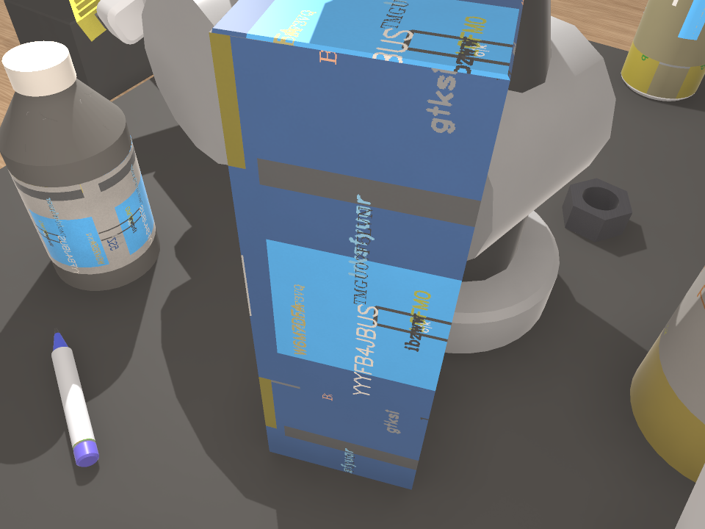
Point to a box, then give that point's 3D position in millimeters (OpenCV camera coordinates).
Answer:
(358, 206), at (2, -16, 173)

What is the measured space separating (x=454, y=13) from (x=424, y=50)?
2.2 cm

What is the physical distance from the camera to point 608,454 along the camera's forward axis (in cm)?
30.8

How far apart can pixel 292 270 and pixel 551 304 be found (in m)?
0.226

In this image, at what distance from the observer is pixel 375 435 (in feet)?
0.864

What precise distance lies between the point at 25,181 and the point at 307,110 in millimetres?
222

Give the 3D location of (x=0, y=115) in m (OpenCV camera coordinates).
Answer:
(-0.916, -0.387, 1.594)

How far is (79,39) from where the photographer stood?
149.7 centimetres

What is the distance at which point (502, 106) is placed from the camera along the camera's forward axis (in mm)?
140

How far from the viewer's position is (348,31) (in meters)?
0.147

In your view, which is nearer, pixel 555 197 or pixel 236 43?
pixel 236 43

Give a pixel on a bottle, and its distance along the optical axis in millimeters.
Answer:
[76, 171], 309 millimeters

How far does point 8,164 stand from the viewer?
0.312 meters

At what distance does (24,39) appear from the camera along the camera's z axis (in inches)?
62.91

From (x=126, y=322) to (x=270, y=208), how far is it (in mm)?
209

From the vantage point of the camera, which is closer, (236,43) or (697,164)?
(236,43)

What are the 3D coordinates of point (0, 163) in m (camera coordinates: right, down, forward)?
(-0.838, -0.240, 1.459)

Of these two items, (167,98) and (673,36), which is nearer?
(167,98)

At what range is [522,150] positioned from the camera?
261 millimetres
